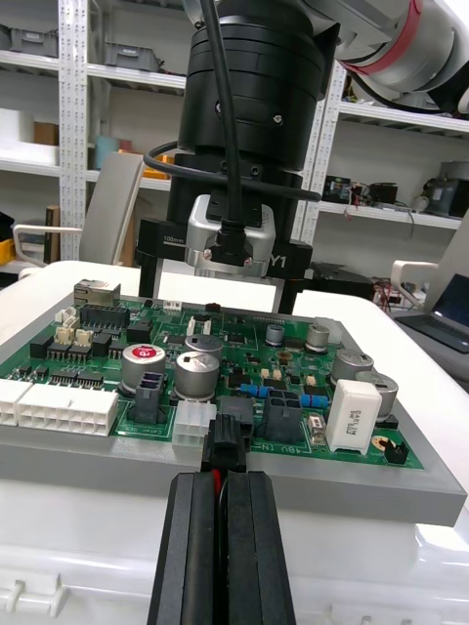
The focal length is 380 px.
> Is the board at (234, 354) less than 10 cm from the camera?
No.
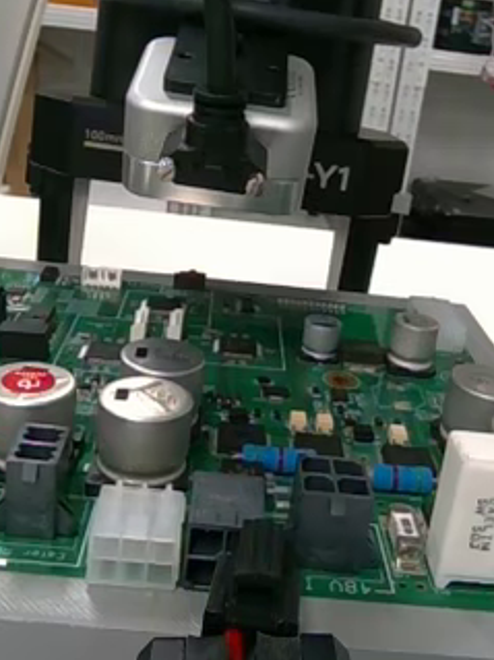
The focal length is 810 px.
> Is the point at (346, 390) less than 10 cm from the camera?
No.
